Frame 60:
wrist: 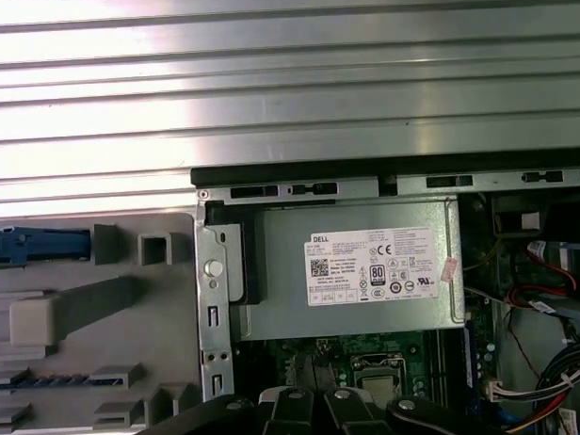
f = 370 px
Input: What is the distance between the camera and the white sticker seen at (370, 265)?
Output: 22.0 cm
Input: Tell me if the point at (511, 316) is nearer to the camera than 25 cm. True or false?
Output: false
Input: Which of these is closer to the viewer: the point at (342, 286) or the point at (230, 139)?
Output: the point at (342, 286)
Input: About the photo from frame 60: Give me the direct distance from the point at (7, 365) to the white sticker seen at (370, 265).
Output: 37.2 cm
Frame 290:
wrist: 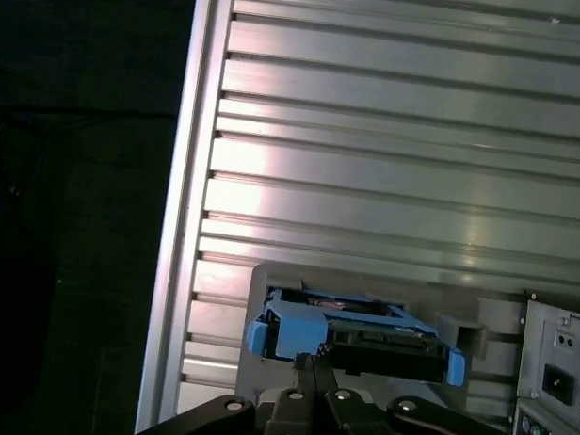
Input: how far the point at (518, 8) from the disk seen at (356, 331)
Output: 36.4 cm
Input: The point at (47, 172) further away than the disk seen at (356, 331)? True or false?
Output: true
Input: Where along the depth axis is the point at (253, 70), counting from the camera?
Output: 36.9 cm
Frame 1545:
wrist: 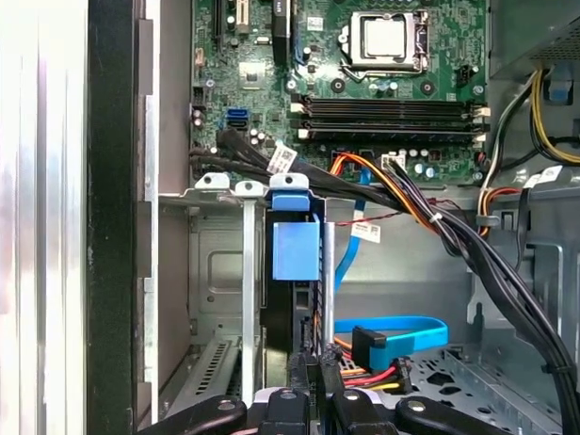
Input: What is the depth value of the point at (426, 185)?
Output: 31.6 cm
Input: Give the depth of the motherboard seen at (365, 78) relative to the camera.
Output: 30.9 cm
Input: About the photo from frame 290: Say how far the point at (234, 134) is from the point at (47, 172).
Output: 108.1 cm
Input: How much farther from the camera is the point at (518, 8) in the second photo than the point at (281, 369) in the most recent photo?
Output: 19.4 cm
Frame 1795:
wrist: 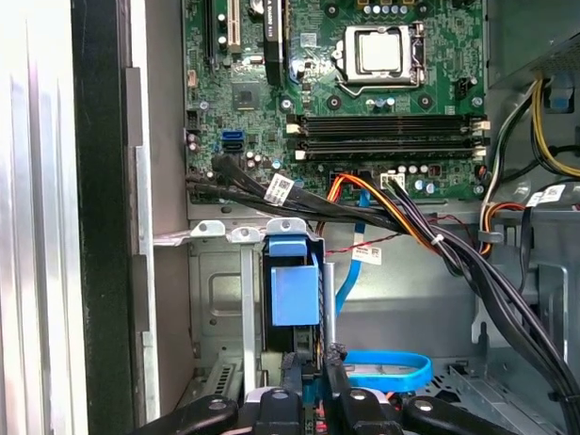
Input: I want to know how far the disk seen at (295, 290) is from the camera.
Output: 16.4 cm
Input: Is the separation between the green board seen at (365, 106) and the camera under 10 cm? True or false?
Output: false
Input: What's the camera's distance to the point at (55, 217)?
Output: 31.8 cm
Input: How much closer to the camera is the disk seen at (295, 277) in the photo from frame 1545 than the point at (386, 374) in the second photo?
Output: 3.5 cm
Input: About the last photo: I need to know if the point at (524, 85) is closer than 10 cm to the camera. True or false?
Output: false
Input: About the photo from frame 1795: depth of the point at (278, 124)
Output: 30.1 cm
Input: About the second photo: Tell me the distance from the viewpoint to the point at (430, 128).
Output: 36.4 cm
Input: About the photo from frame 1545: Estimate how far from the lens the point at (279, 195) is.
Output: 16.6 cm
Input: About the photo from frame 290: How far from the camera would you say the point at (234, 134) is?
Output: 36.8 cm
